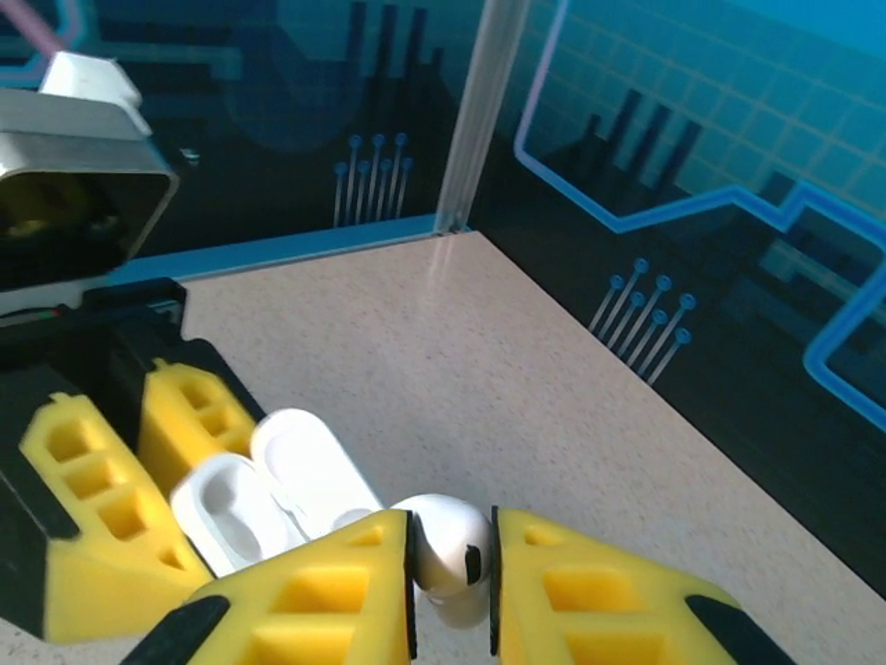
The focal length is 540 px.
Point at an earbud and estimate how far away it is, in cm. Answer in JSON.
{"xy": [453, 534], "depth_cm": 8.6}
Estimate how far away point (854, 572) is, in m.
0.553
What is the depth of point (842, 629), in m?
0.500
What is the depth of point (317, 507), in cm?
14.2
